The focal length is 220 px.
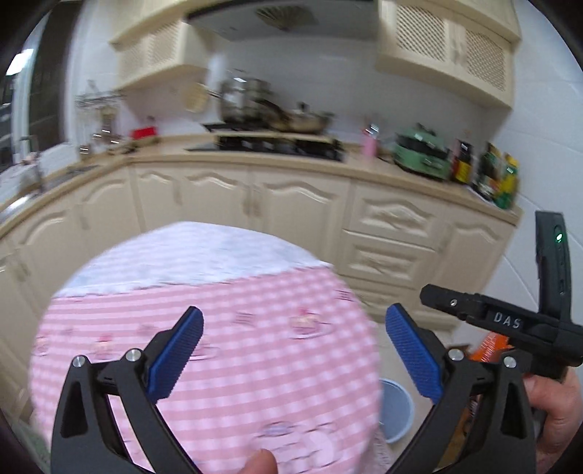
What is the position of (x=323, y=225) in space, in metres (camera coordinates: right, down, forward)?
(0.123, -0.075, 0.915)

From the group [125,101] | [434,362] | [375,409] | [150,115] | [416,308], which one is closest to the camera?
[434,362]

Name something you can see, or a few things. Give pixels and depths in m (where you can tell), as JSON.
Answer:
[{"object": "blue bin", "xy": [397, 408]}, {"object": "cabinets", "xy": [292, 215], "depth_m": 0.929}, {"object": "cloth-covered table", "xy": [233, 328], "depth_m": 0.275}]

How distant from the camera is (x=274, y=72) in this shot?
1.080 meters

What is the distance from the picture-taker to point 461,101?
0.846 metres

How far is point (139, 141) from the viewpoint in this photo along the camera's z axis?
129.9 centimetres

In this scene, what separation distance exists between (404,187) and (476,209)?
34.8cm

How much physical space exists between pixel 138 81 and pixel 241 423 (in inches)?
75.35

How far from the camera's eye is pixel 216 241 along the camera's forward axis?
446mm

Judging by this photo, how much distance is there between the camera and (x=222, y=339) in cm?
25.9

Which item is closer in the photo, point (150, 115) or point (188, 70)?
point (188, 70)

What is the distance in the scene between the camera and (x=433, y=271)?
0.880m

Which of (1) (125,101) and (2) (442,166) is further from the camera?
(1) (125,101)

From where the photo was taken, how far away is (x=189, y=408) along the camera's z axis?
0.172 m

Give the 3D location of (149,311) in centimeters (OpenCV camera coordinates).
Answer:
(-21.5, 10.2, 27.5)

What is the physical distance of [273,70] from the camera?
3.530ft

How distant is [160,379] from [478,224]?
1.062 m

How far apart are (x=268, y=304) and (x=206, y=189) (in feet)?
2.685
